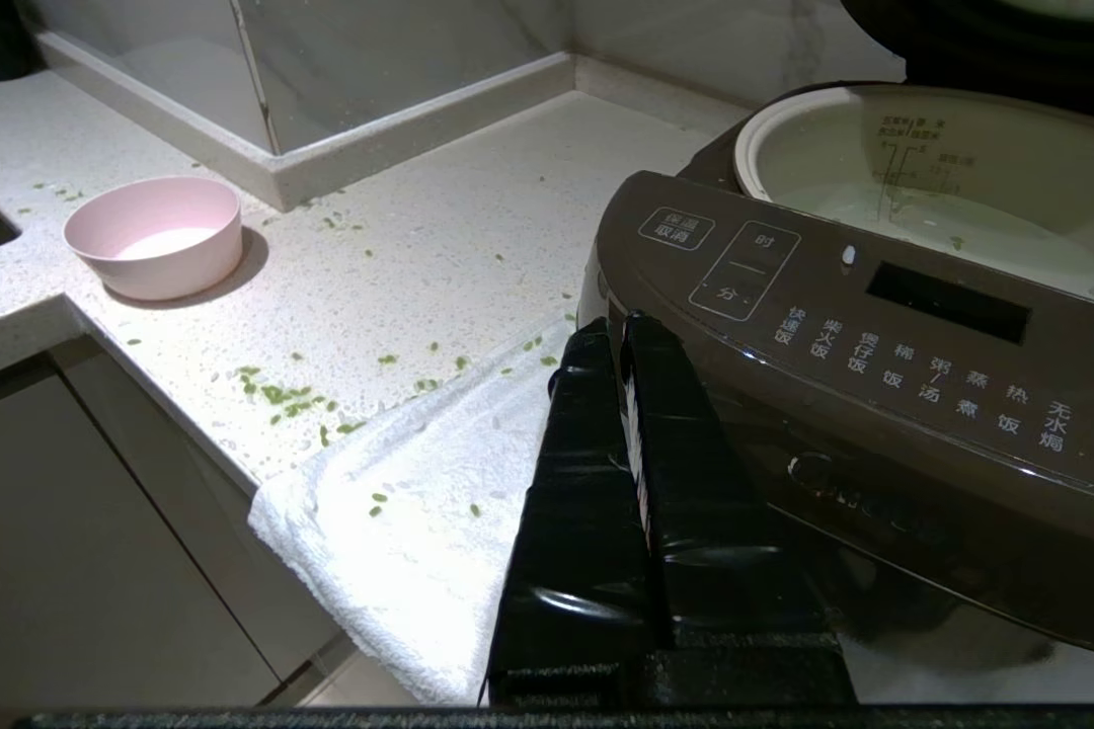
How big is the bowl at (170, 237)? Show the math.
Physical span ≈ 11.8 cm
Endpoints: (71, 247), (241, 231)
Apparent span = sqrt((241 - 71)^2 + (247 - 231)^2) = 171 px
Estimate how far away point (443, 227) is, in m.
0.571
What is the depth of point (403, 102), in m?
0.641
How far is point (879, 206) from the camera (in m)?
0.416
